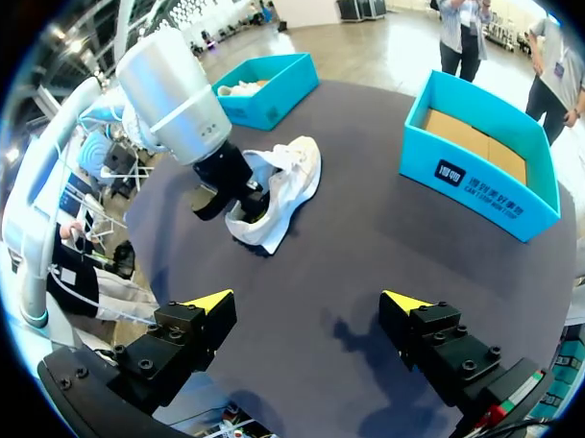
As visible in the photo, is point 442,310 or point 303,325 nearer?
point 442,310

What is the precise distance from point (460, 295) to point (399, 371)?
17.9 centimetres

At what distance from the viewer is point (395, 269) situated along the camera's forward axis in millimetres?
326

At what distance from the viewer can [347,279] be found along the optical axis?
0.350 meters

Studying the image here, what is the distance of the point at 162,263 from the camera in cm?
53.9

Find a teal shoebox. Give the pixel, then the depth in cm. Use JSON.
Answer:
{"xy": [469, 182], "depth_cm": 25.9}

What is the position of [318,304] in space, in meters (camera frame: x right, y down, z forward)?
(0.046, 0.158, 0.350)

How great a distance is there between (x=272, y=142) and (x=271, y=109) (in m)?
0.109

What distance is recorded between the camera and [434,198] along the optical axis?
1.136 ft

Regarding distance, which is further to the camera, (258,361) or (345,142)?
(345,142)

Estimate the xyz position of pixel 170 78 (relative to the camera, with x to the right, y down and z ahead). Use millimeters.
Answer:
(-141, -156, 154)

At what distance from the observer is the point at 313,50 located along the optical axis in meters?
2.623

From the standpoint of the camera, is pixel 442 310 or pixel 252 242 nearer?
pixel 442 310

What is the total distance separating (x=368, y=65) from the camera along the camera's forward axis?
6.465 feet

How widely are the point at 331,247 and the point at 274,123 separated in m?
0.438

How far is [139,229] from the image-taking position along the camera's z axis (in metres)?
0.676

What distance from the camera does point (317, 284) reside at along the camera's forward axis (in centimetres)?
36.6

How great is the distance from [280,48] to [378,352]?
4.742m
